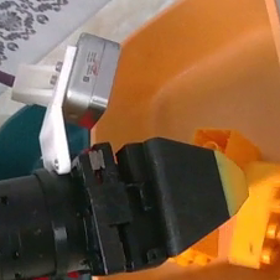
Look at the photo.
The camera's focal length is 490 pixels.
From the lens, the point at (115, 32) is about 0.565 meters away.
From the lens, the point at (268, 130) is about 0.377 meters away.
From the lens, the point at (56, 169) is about 0.256 meters away.
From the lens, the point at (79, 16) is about 0.613 meters away.
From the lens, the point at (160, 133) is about 0.448 meters away.
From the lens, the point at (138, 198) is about 0.243 meters away.
